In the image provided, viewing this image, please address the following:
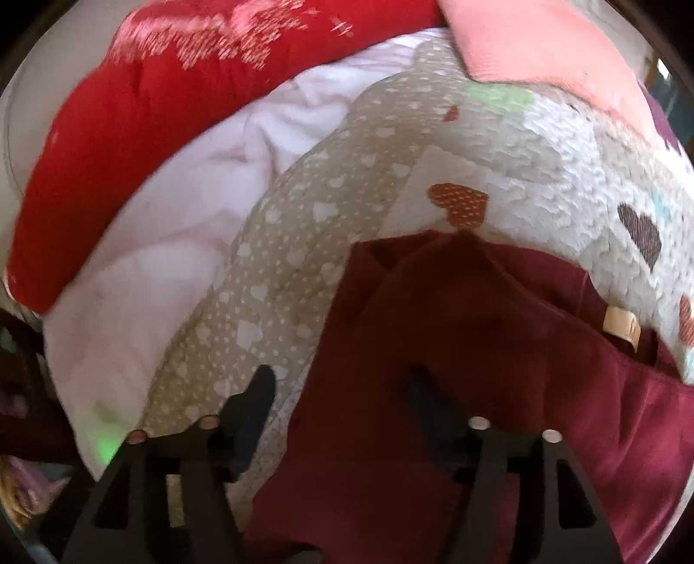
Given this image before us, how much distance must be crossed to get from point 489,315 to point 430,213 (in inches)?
3.07

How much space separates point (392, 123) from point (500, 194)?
112 mm

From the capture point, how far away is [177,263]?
182mm

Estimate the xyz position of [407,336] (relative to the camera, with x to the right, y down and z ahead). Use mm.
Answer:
(32, 18, 128)

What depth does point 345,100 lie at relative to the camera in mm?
214

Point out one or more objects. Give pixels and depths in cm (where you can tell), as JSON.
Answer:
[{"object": "cream label", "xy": [620, 330]}, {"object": "small dark red garment", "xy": [477, 347], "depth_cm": 12.2}, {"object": "red pillow", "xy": [152, 109], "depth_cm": 16.2}, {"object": "pink pillow", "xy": [542, 44]}, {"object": "white duvet", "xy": [174, 217], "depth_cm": 19.8}]

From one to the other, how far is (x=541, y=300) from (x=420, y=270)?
0.248ft

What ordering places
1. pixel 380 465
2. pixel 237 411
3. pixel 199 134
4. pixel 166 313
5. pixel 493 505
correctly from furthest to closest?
pixel 199 134 > pixel 166 313 > pixel 380 465 > pixel 237 411 > pixel 493 505

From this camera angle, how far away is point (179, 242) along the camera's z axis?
0.187m

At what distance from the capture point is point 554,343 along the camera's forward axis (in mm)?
116

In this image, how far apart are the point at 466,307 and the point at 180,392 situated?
185mm

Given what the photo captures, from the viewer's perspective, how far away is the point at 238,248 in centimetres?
17.5

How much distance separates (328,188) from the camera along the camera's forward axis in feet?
0.593

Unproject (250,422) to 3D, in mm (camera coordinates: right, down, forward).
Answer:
(-30, 40, 76)

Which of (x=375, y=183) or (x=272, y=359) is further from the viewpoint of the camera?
(x=375, y=183)

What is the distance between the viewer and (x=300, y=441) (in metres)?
0.123

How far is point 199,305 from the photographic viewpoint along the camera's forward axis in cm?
16.7

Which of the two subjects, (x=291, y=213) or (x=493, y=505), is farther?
(x=291, y=213)
